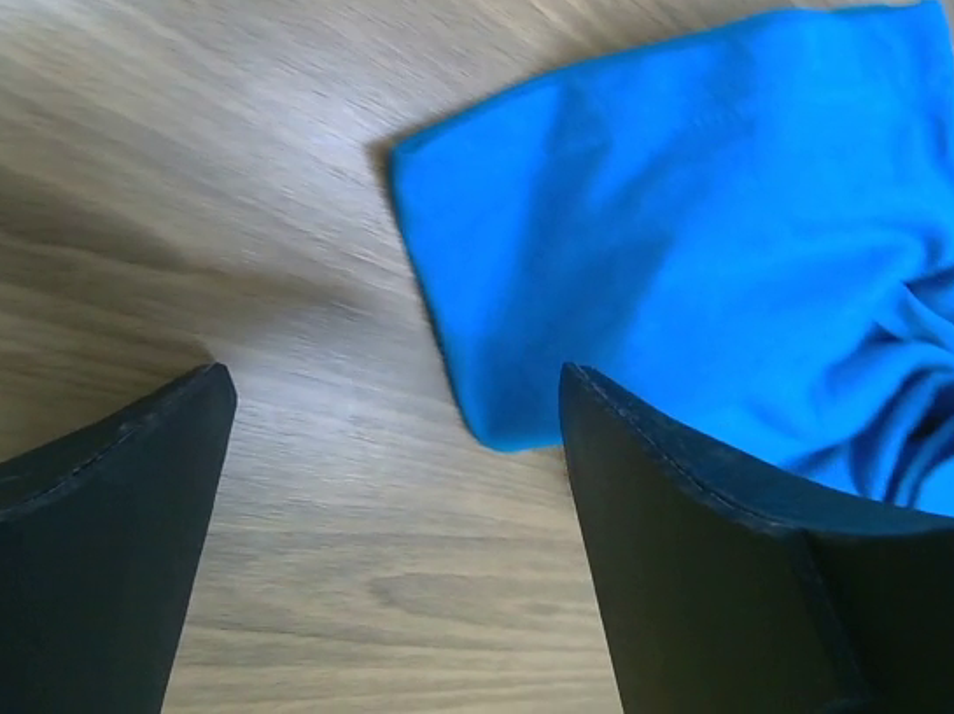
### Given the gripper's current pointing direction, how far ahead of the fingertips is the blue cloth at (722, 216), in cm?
5.7 cm

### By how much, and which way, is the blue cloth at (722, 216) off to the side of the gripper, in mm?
90 mm to the right

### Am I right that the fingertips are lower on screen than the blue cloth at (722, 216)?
yes

